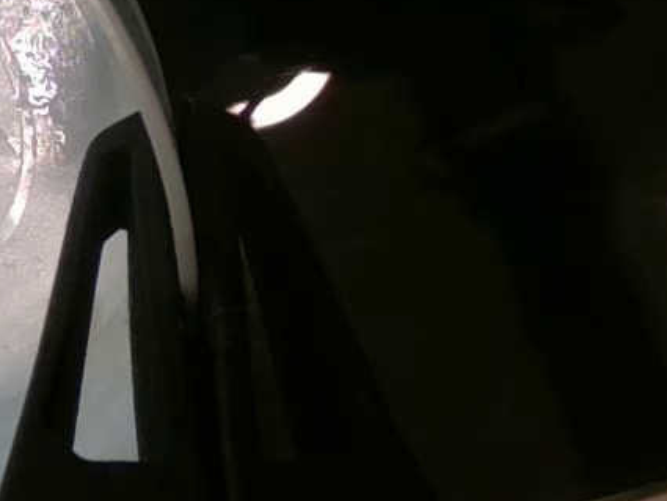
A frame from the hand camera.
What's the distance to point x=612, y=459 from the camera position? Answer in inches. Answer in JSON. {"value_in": 8.7}
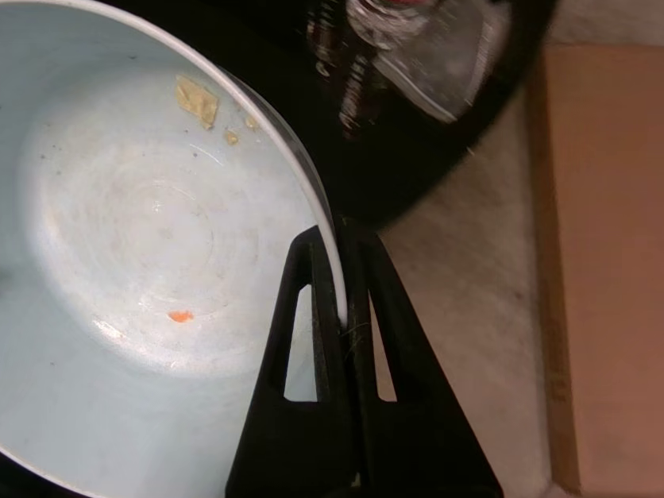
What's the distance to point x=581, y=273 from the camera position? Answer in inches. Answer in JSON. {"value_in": 30.1}
